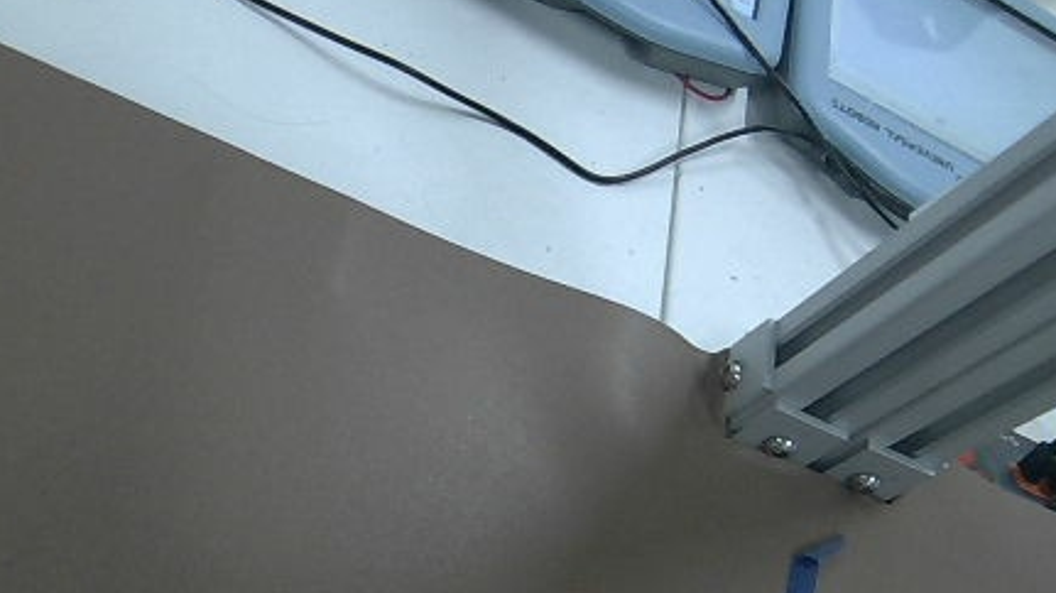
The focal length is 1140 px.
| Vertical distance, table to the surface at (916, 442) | 3.4 centimetres |
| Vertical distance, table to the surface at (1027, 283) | 10.2 centimetres |
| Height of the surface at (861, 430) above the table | 3.2 centimetres |
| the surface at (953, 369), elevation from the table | 7.0 centimetres |
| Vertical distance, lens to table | 25.2 centimetres |
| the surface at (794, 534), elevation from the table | 0.0 centimetres |
